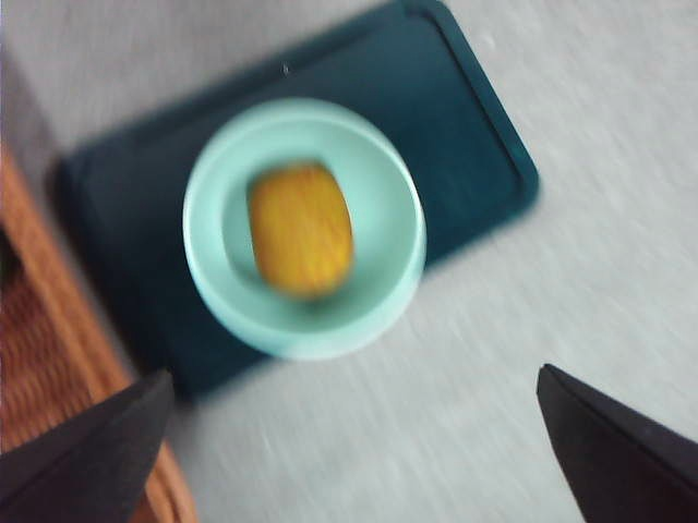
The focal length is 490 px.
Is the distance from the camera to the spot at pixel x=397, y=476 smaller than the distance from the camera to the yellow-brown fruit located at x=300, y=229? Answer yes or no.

No

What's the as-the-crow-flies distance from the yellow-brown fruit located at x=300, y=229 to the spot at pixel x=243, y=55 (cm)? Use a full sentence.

Taking depth into account, the yellow-brown fruit located at x=300, y=229 and the spot at pixel x=243, y=55 are 13.9 cm apart.

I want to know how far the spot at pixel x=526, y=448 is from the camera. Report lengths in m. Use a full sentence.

The estimated depth of the spot at pixel x=526, y=448 from the camera is 0.315 m.

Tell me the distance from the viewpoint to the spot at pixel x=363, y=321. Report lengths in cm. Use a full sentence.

The spot at pixel x=363, y=321 has a depth from the camera of 26.4 cm.

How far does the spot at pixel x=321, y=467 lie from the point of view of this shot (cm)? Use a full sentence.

From the lens, the spot at pixel x=321, y=467 is about 30.0 cm away.

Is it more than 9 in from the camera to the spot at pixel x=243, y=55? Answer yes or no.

Yes

